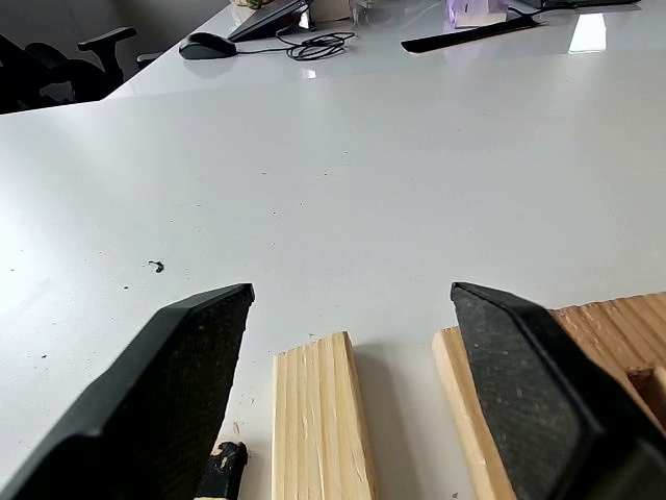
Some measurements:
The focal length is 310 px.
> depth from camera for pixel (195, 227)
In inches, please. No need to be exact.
Somewhere near 10 inches.
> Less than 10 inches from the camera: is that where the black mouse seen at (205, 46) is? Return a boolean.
False
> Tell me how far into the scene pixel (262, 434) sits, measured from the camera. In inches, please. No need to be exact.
6 inches.
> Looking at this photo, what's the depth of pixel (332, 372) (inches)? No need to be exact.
5 inches.
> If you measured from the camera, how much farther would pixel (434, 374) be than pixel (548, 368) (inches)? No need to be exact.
About 4 inches.
